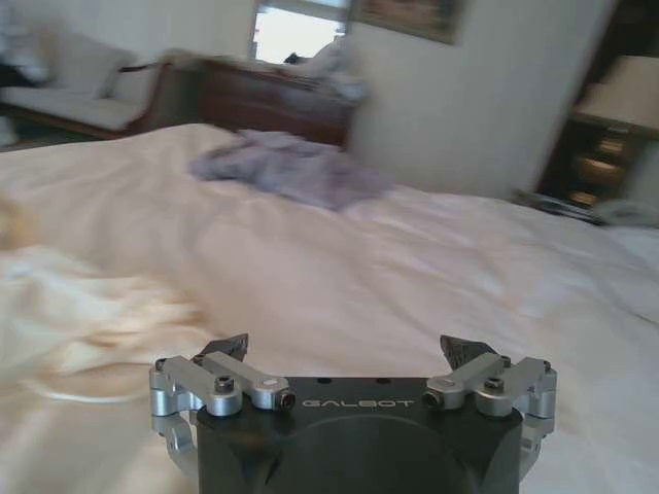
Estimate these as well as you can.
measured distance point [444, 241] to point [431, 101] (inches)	103
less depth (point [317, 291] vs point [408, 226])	point [317, 291]
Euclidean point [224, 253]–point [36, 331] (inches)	12
